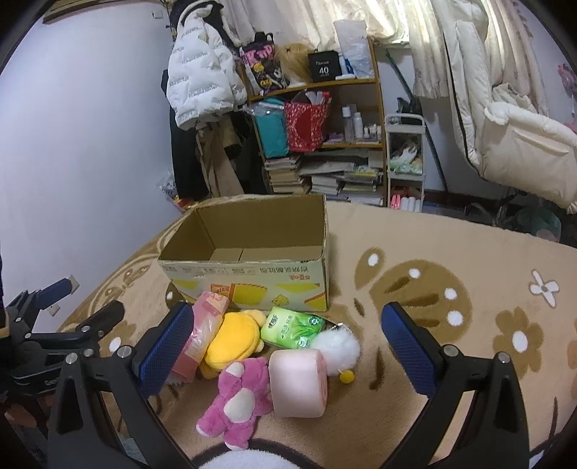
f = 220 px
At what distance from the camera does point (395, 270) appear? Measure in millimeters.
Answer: That's 332 millimeters.
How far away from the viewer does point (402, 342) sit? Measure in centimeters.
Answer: Around 8.0 centimeters.
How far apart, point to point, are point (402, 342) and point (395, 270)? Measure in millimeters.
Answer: ~282 millimeters
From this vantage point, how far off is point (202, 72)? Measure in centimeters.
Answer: It's about 75.8 centimeters away.
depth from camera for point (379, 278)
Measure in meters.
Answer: Point (379, 278) sits about 0.328 meters away.
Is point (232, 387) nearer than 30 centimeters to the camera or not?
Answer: Yes
